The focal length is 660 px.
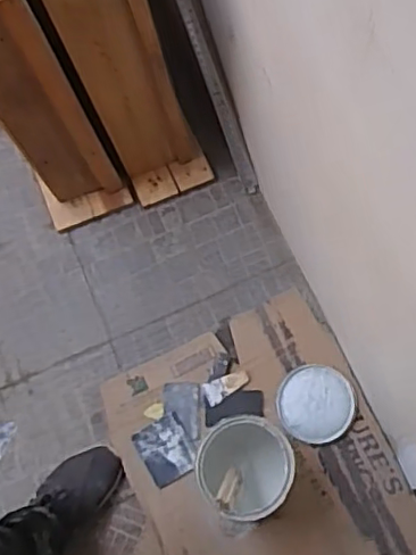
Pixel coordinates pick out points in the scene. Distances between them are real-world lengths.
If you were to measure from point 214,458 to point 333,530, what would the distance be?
0.275 meters

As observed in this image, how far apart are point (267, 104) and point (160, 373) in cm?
61.6

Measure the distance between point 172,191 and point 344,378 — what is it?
1.988ft

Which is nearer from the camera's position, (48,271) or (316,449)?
(316,449)

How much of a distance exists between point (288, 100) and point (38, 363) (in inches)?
31.35

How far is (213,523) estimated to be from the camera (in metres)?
1.331

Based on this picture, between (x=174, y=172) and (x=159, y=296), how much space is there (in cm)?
31.3

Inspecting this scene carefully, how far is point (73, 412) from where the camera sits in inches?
57.17

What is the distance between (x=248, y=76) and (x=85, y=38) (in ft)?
0.995

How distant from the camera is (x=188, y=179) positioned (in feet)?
5.243

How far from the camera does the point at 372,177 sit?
104.4 cm

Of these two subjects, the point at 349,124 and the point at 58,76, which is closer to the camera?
the point at 349,124

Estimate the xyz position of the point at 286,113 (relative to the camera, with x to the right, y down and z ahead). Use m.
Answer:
(0.145, -0.301, 1.176)

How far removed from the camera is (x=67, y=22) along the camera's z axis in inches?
41.66

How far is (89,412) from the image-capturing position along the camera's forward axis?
56.90 inches

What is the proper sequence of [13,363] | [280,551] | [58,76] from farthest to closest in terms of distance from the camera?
[13,363], [280,551], [58,76]

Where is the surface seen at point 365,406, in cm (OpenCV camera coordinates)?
(32.9, 26.8, 135.6)

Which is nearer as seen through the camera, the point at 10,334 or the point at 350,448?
the point at 350,448

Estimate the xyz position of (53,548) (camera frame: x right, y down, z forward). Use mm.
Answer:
(-268, 477, 1226)

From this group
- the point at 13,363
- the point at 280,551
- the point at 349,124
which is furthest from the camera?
the point at 13,363

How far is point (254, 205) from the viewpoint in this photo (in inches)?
61.48

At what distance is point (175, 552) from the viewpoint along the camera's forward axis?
1326 mm

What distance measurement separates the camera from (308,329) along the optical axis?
1.434 meters
